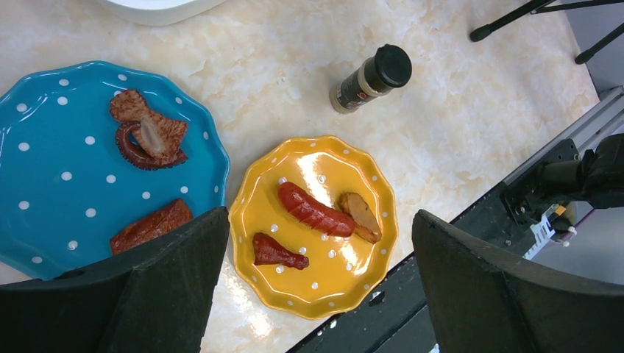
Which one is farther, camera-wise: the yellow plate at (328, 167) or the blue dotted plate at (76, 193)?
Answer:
the yellow plate
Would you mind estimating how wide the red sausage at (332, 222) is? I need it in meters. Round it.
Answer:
0.03 m
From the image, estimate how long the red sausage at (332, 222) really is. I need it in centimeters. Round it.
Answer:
9 cm
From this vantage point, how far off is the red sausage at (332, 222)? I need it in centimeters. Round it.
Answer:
33 cm
